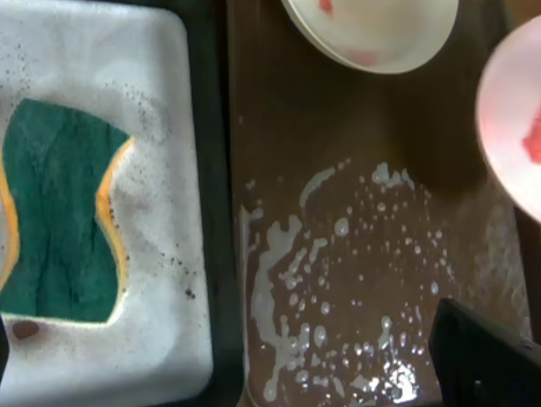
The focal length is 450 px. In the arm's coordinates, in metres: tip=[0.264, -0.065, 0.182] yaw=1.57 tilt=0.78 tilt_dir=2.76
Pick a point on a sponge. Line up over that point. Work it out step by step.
Sponge: at (60, 207)
Where the gripper would land: (116, 299)
Gap right in the image ≈ -0.033 m
Gap up in the image ≈ 0.047 m
Image right, in the arm's axes = (cos(yaw), sin(yaw)) = (cos(1.57), sin(1.57)) = (0.001, 1.000)
Image up, in the arm's axes = (-sin(yaw), cos(yaw)) = (-1.000, 0.001)
Move = gap right × image right + gap up × image up = -0.033 × (0.001, 1.000) + 0.047 × (-1.000, 0.001) = (-0.047, -0.033) m
Goal = tip + move = (0.264, -0.065) + (-0.047, -0.033) = (0.217, -0.098) m
Distance to move = √((-0.047)² + (-0.033)²) = 0.057 m
Already lined up (within 0.02 m)? 0.057 ≥ 0.02, so no
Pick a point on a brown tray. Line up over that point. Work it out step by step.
Brown tray: at (359, 207)
Where the gripper would land: (116, 299)
Gap right in the image ≈ 0.186 m
Gap up in the image ≈ 0.067 m
Image right, in the arm's axes = (cos(yaw), sin(yaw)) = (cos(1.57), sin(1.57)) = (0.001, 1.000)
Image up, in the arm's axes = (-sin(yaw), cos(yaw)) = (-1.000, 0.001)
Move = gap right × image right + gap up × image up = 0.186 × (0.001, 1.000) + 0.067 × (-1.000, 0.001) = (-0.067, 0.186) m
Goal = tip + move = (0.264, -0.065) + (-0.067, 0.186) = (0.197, 0.121) m
Distance to move = √((-0.067)² + 0.186²) = 0.198 m
Already lined up (within 0.02 m)? 0.198 ≥ 0.02, so no
